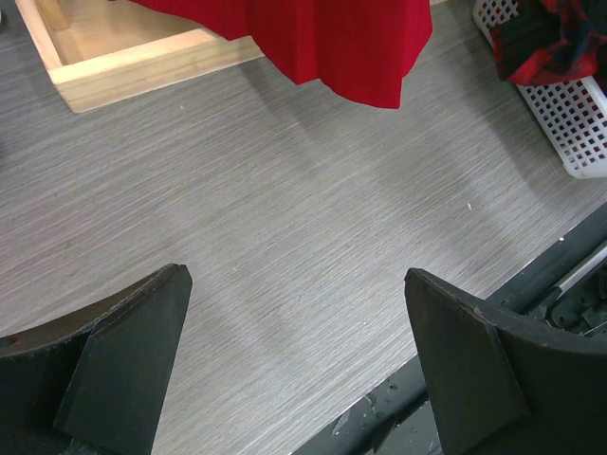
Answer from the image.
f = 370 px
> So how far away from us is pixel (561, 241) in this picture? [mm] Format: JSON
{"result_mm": 461}
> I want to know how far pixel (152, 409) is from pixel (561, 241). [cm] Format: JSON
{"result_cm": 50.9}
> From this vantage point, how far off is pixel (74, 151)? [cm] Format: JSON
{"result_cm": 36.4}
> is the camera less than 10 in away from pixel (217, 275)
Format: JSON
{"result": false}
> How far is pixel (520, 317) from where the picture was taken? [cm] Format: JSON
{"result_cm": 9.1}
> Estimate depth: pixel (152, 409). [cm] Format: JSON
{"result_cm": 11.3}
